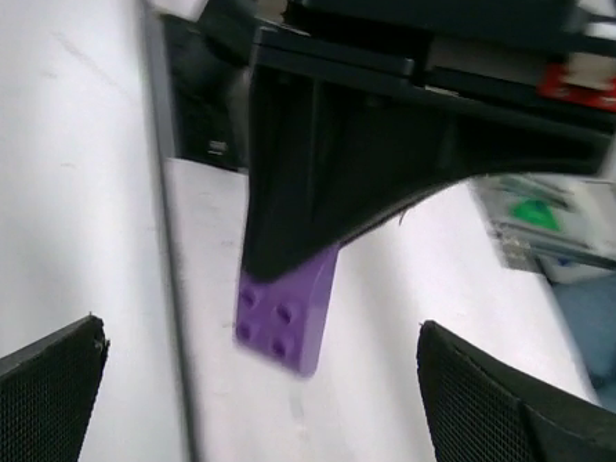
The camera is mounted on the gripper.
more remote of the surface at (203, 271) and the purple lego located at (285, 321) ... surface at (203, 271)
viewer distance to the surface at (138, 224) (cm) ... 44
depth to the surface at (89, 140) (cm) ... 45
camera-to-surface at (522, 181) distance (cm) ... 94
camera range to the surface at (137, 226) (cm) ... 44
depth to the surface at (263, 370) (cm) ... 43
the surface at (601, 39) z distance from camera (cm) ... 12
